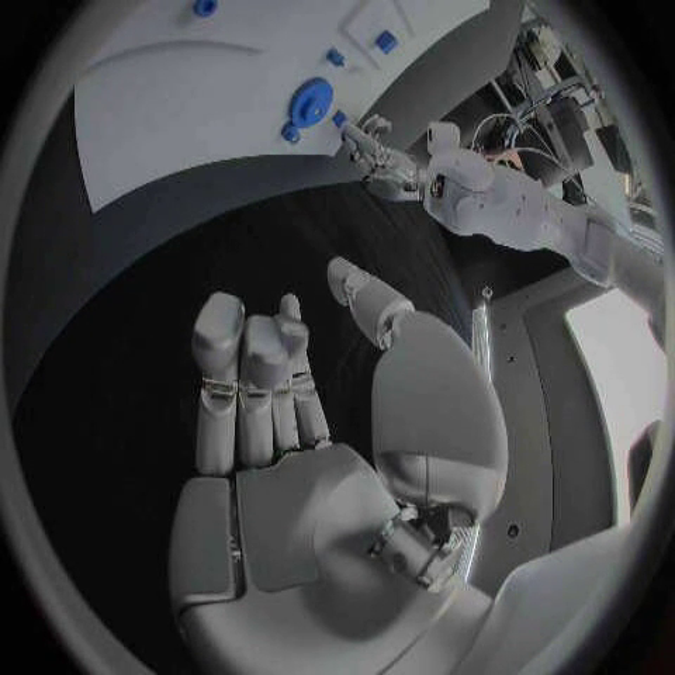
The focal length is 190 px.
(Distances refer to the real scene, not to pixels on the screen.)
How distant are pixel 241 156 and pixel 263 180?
0.288ft

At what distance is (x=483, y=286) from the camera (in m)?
2.499

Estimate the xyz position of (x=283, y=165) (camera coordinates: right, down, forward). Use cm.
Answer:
(-8.1, -22.9, 26.2)

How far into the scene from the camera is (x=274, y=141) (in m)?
0.196

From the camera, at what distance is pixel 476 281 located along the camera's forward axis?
2.523 metres

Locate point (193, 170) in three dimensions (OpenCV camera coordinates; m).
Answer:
(-0.153, -0.147, 0.145)

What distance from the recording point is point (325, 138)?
260 mm

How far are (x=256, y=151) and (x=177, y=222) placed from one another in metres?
0.128

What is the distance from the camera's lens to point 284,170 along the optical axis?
0.917 ft

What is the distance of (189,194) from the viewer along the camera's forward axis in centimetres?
16.6

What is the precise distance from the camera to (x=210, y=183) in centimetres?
18.1

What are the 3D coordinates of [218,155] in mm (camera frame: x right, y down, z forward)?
(-126, -162, 152)

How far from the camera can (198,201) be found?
0.623ft

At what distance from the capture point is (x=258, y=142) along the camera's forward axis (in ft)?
0.587
